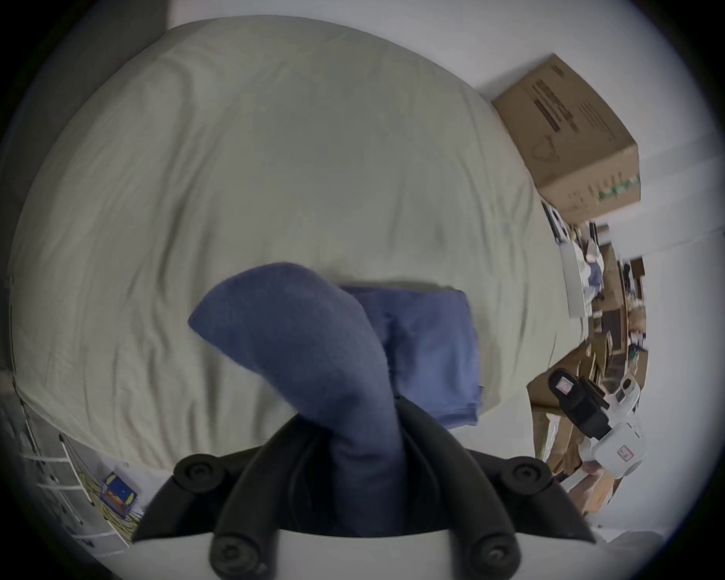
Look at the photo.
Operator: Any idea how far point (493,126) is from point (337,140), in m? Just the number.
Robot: 0.697
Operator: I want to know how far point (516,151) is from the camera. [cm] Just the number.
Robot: 60.1
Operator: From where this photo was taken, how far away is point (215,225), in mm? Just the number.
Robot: 184
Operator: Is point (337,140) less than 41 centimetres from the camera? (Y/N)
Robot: Y
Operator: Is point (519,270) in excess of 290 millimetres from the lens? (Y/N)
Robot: Y
